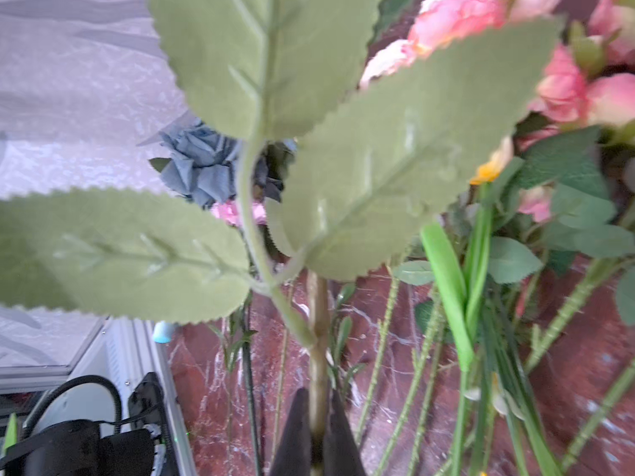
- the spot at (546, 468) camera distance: 171 mm
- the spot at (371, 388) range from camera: 257 mm
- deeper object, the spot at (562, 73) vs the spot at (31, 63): The spot at (31, 63)
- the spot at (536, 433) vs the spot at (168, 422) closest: The spot at (536, 433)
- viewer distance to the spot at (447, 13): 210 mm
